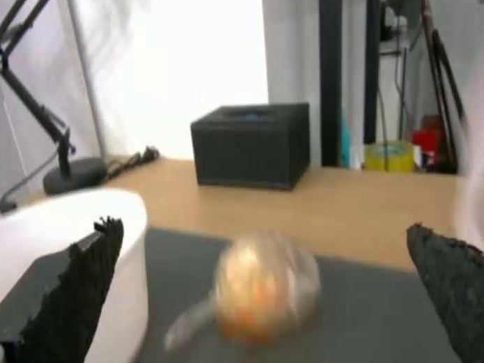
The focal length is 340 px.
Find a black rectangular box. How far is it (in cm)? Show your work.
Location: (254, 146)
Edges: (193, 148), (309, 145)
Apparent size = √((309 − 193)² + (148 − 145)²) = 116 px
Actual size ≈ 22.5 cm
Distance = focal length × actual size ÷ apparent size = 340 × 22.5 ÷ 116 = 65.9 cm
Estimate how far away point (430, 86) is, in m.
2.468
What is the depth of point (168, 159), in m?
0.882
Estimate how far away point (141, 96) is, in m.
0.876
